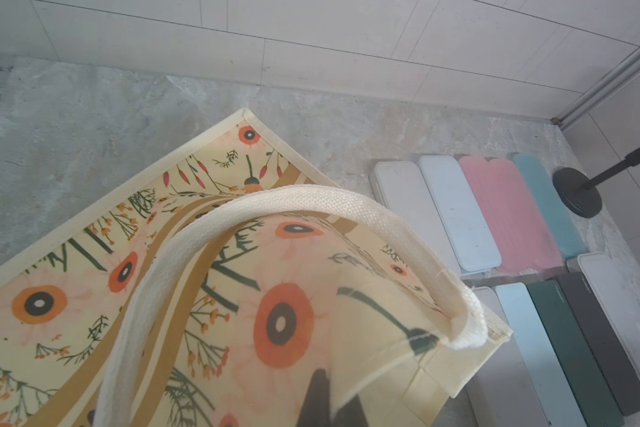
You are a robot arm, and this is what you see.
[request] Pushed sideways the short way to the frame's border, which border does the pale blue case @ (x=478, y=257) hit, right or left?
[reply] right
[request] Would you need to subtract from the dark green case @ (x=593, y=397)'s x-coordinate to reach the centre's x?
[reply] yes
